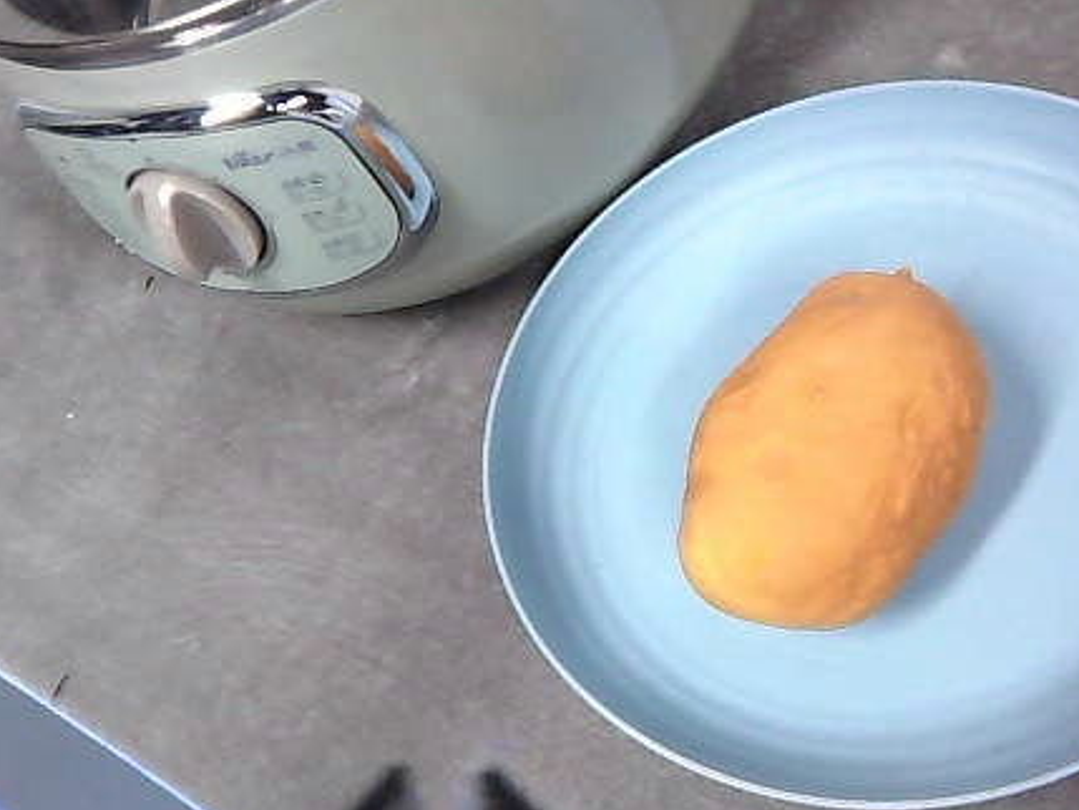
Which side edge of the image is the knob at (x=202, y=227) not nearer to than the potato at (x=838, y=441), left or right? right
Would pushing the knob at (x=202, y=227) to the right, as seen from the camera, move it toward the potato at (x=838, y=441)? yes
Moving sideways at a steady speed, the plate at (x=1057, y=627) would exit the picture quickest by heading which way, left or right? right
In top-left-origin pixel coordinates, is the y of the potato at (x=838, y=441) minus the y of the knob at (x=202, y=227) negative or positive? positive
